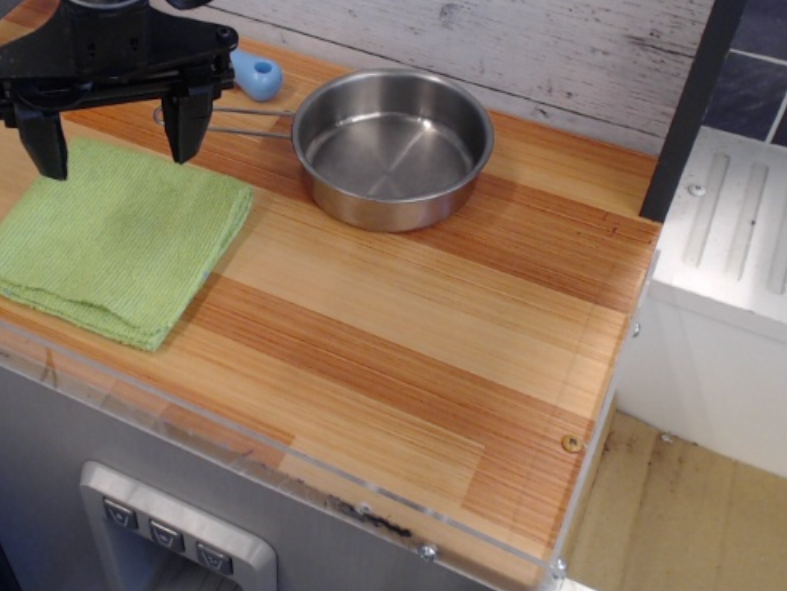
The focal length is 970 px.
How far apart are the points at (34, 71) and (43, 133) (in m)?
0.029
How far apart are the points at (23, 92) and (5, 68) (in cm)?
1.3
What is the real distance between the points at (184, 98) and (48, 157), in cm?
6.3
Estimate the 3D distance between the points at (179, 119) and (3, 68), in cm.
7.5
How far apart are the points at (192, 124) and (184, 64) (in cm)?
2.8
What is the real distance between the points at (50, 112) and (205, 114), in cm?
6.4
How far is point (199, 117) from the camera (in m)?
0.411
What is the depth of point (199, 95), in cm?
39.9
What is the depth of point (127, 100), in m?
0.403
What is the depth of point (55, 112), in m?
0.389
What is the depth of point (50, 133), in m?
0.392
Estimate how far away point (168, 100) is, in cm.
43.1
